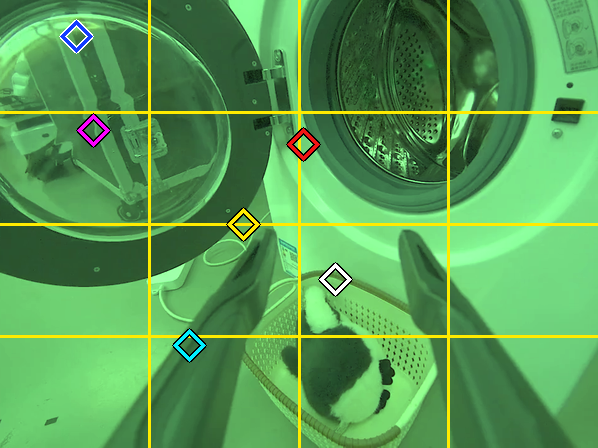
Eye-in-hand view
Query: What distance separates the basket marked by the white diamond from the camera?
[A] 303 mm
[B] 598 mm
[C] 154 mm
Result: [B]
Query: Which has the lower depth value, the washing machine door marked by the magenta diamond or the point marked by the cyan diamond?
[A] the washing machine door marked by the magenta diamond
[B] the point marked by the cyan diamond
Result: [B]
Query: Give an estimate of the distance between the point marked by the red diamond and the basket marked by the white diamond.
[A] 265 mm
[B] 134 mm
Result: [A]
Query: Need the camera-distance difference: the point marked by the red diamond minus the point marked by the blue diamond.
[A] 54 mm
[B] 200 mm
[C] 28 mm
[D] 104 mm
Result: [B]
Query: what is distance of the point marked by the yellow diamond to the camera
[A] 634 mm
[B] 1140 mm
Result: [B]
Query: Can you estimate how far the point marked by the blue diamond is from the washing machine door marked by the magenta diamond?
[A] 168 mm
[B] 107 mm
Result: [B]
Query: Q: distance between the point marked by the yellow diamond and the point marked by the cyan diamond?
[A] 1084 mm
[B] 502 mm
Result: [A]
